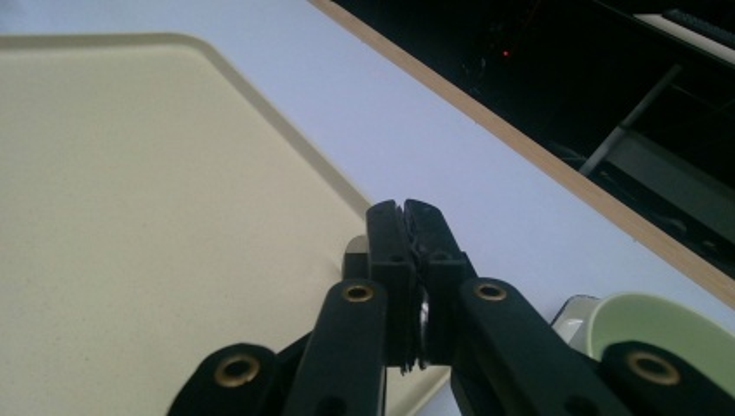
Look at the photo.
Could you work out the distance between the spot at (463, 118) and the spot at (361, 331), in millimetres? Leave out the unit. 407
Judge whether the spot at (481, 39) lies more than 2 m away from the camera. no
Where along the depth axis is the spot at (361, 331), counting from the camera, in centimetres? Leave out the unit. 6.0
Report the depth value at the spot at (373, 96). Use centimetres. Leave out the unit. 40.8
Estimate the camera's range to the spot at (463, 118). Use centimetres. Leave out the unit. 43.2
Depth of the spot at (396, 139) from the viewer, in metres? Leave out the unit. 0.360
